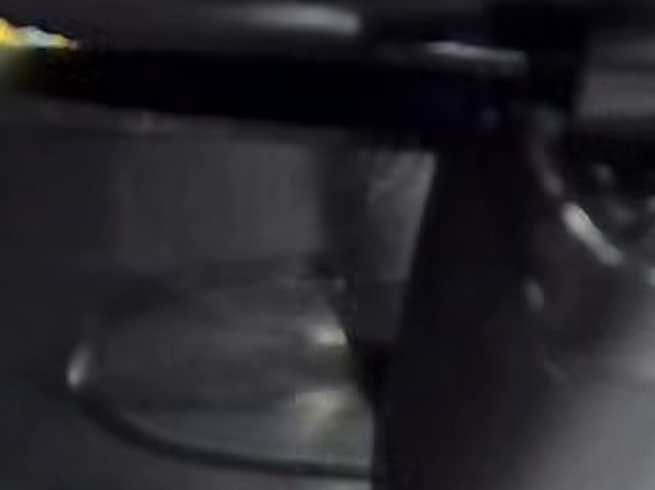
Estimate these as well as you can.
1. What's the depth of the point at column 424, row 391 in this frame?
0.075 metres
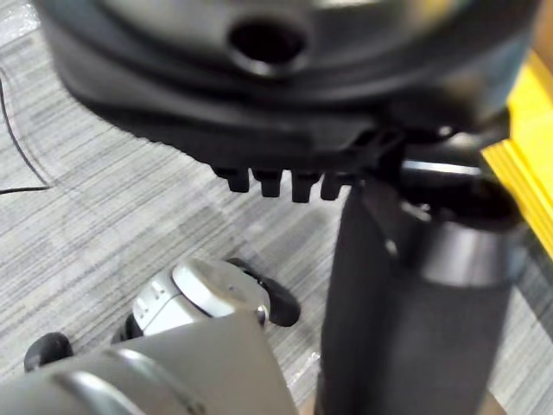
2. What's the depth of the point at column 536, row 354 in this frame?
0.714 metres
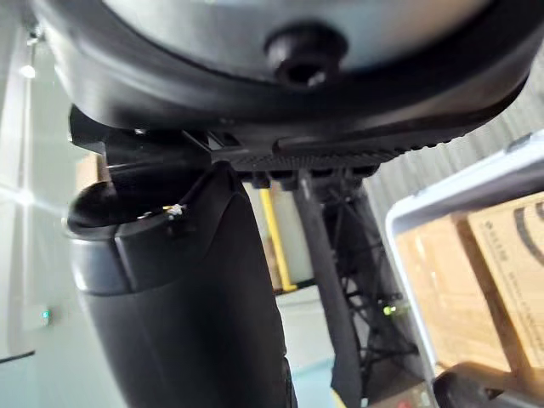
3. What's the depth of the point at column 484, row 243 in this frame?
0.298 metres
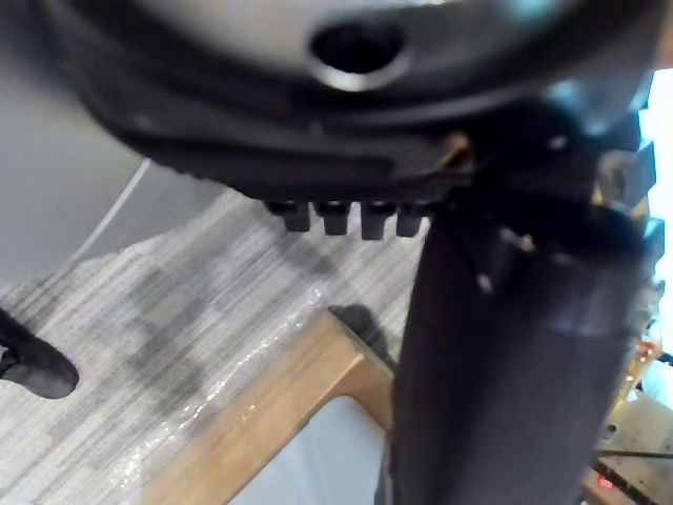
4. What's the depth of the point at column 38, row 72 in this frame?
0.073 metres
